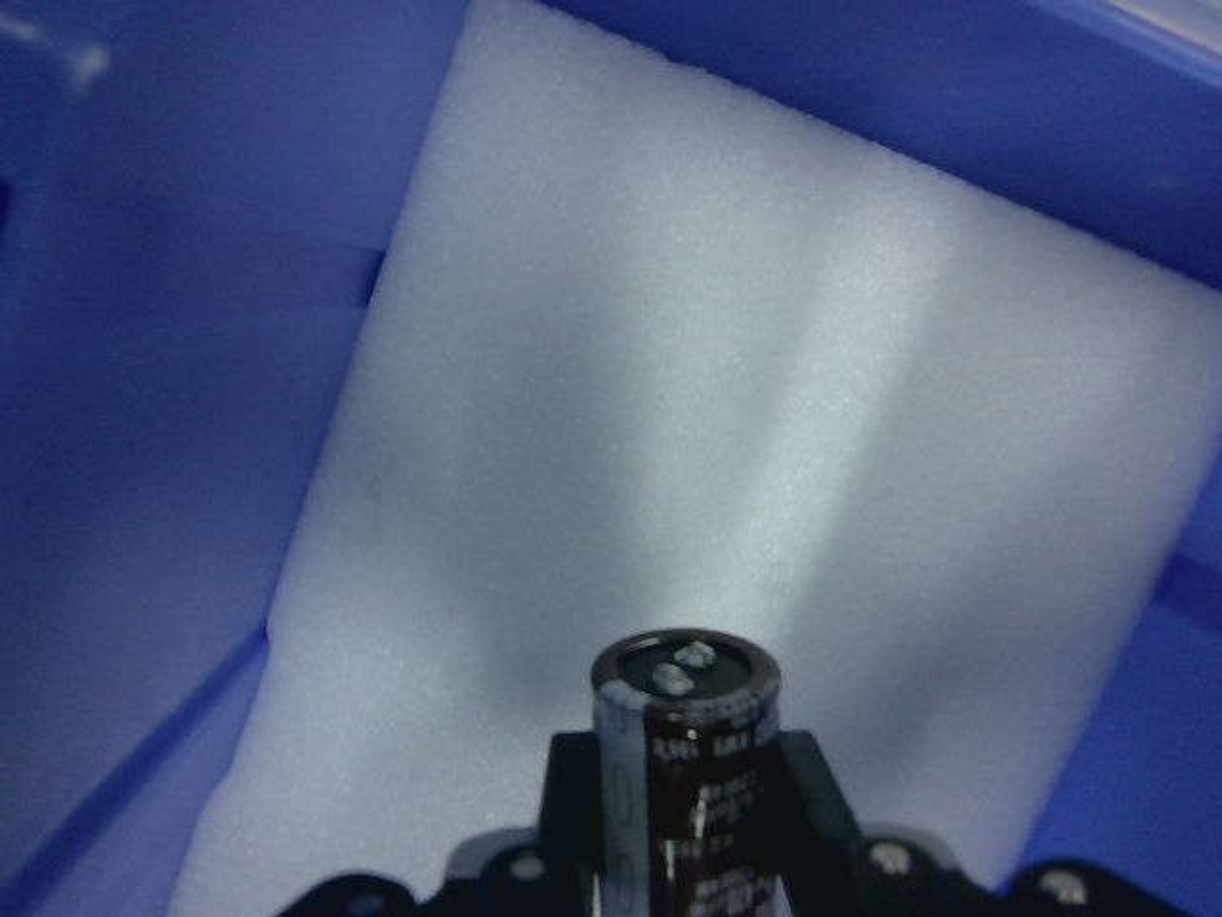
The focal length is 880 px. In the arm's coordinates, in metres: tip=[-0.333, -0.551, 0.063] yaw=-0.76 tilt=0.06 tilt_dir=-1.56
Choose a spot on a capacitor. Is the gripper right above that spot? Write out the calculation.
Capacitor: at (684, 698)
Where the gripper would land: (682, 784)
Gap right in the image ~ -0.002 m
Gap up in the image ~ 0.023 m
Image right, in the arm's axes = (cos(yaw), sin(yaw)) = (cos(-0.76), sin(-0.76)) = (0.725, -0.689)
Image up, in the arm's axes = (-sin(yaw), cos(yaw)) = (0.689, 0.725)
Move = gap right * image right + gap up * image up = -0.002 * (0.725, -0.689) + 0.023 * (0.689, 0.725) = (0.014, 0.018) m
Goal = tip + move = (-0.333, -0.551) + (0.014, 0.018) = (-0.319, -0.533) m
Length of the move = sqrt(0.014**2 + 0.018**2) = 0.023 m
Lined up (within 0.02 m)? 0.023 >= 0.02, so no
